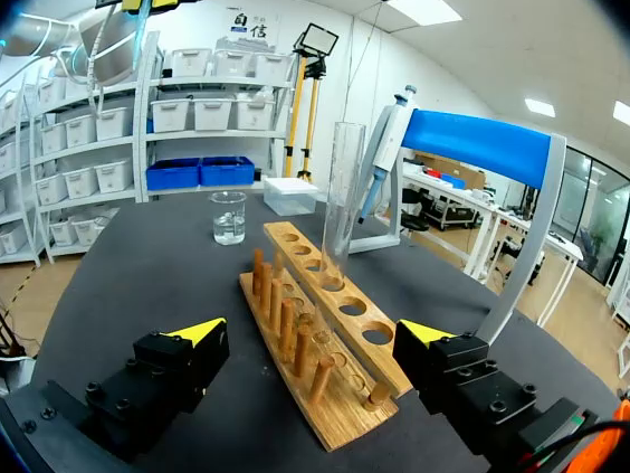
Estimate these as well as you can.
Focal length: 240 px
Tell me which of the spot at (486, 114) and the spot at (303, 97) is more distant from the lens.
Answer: spot at (486, 114)
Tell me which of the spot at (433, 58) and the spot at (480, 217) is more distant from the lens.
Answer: spot at (480, 217)
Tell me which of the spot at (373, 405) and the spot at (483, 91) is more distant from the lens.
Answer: spot at (483, 91)
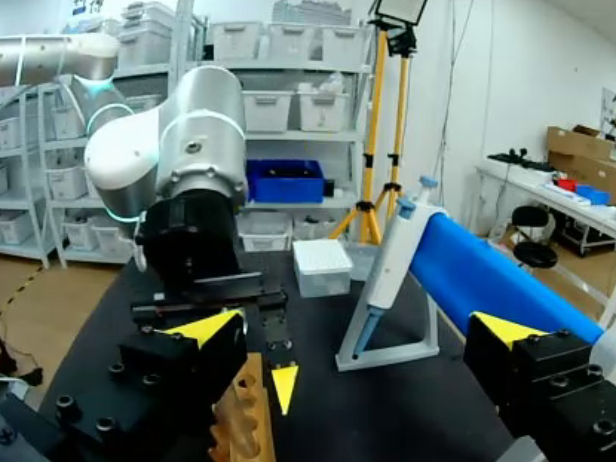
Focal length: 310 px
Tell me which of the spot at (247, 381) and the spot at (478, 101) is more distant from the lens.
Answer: spot at (478, 101)
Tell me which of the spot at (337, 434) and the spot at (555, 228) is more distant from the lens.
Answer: spot at (555, 228)
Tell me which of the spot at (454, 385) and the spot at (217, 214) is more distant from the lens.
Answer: spot at (454, 385)
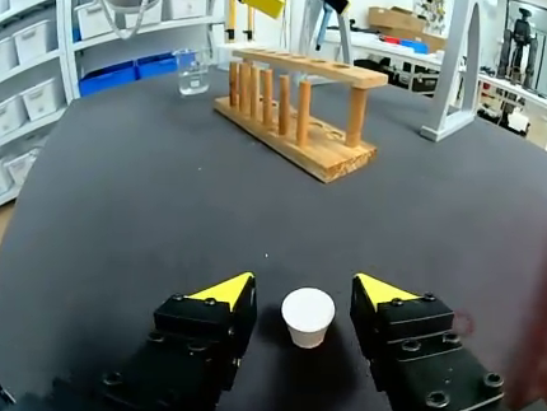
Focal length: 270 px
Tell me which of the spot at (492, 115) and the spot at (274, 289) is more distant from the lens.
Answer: spot at (492, 115)
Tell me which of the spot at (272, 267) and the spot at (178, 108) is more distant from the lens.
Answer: spot at (178, 108)
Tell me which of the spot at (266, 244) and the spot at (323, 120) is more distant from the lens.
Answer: spot at (323, 120)
